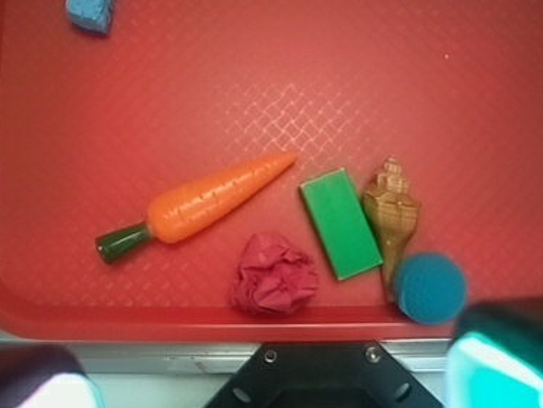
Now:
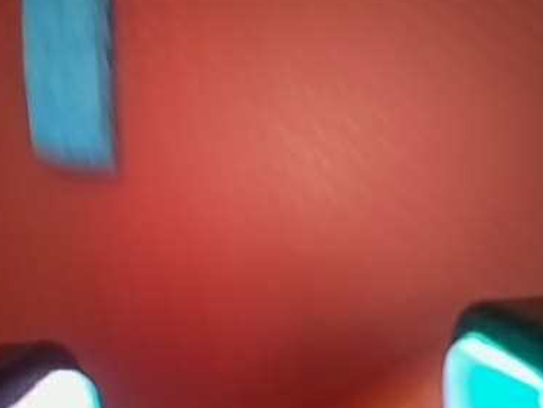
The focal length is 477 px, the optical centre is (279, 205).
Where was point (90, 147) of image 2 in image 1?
[94, 23]
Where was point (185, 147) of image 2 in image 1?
[145, 34]
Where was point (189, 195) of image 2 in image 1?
[142, 58]
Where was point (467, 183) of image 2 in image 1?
[296, 79]
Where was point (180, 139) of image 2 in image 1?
[143, 29]
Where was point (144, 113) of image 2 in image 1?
[127, 13]
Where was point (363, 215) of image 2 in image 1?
[234, 85]
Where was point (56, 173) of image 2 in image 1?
[73, 36]
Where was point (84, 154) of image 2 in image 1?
[90, 27]
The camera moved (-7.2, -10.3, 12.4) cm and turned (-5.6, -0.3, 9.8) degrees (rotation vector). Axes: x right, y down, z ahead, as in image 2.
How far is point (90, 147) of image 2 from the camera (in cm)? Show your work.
Match in image 1: (94, 23)
Lens distortion: small
Corrected for the turn = (94, 23) rotated by (5.6, 0.3, -9.8) degrees = (56, 4)
Parallax in y = 4 - 147 = -143 px
Pixels from centre = 4 - 205 = -201 px
Depth = (focal length * move down - pixels from centre * move ahead) / parallax = (477 * (-10.3) - (-201) * 12.4) / (-143) = (-4913.1 - (-2492.4)) / (-143) = -2420.7 / (-143) = 16.9 cm
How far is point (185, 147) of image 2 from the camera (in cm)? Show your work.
Match in image 1: (145, 34)
Lens distortion: small
Corrected for the turn = (145, 34) rotated by (5.6, 0.3, -9.8) degrees = (110, 6)
Parallax in y = 6 - 147 = -141 px
Pixels from centre = 6 - 205 = -199 px
Depth = (focal length * move down - pixels from centre * move ahead) / parallax = (477 * (-10.3) - (-199) * 12.4) / (-141) = (-4913.1 - (-2467.6)) / (-141) = -2445.5 / (-141) = 17.3 cm
